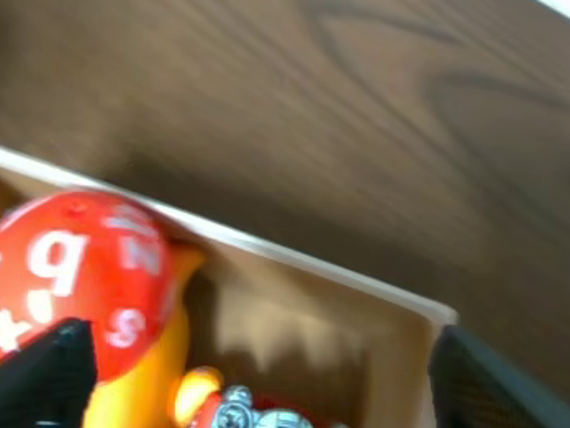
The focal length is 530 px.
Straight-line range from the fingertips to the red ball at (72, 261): 0.078 m.
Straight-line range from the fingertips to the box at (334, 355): 0.182 m.
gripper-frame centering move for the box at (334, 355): Right by 0.037 m, then down by 0.121 m.
